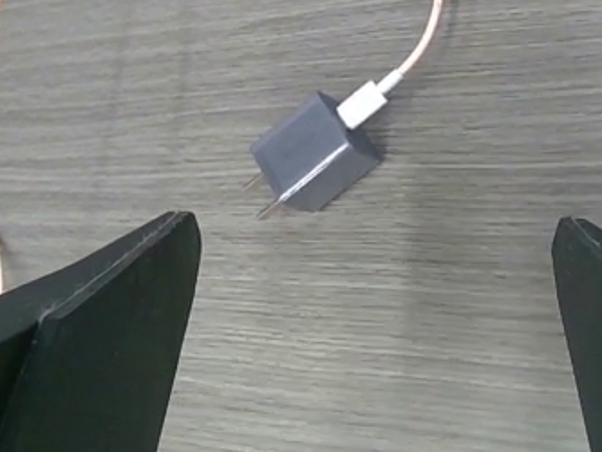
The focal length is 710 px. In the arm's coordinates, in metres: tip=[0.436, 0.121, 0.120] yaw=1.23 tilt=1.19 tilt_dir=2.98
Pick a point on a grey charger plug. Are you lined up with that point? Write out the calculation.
Grey charger plug: pixel (317, 160)
Where the gripper would land if lowered vertically: (496, 278)
Offset right in the picture ≈ -0.053 m
Offset up in the picture ≈ 0.039 m
Picture right, in the arm's axes = (cos(yaw), sin(yaw)) = (cos(1.23), sin(1.23)) = (0.334, 0.942)
Picture up, in the arm's axes = (-sin(yaw), cos(yaw)) = (-0.942, 0.334)
Move = offset right × picture right + offset up × picture up = -0.053 × (0.334, 0.942) + 0.039 × (-0.942, 0.334) = (-0.054, -0.037) m
Target = tip + move = (0.436, 0.121) + (-0.054, -0.037) = (0.382, 0.084) m
Distance to move = √((-0.054)² + (-0.037)²) = 0.065 m
Lined up (within 0.02 m)? 0.065 ≥ 0.02, so no
